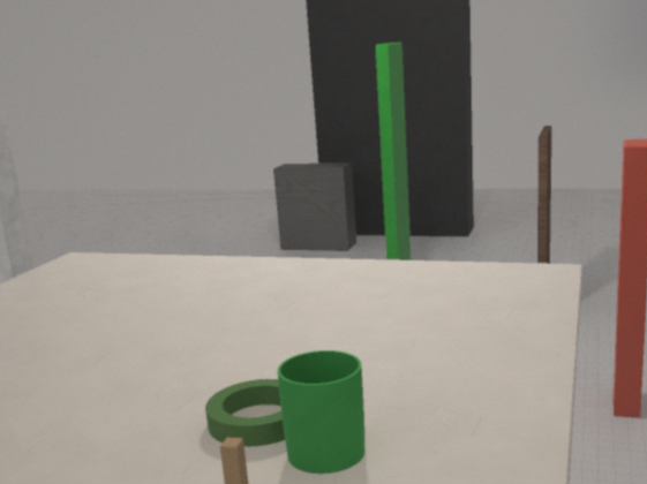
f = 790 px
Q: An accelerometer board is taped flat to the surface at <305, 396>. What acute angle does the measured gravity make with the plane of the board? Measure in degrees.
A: About 0 degrees
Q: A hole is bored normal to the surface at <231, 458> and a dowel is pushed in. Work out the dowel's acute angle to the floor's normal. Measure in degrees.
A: About 90 degrees
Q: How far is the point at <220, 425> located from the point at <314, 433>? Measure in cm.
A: About 13 cm
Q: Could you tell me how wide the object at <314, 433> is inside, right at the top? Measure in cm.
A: About 8 cm
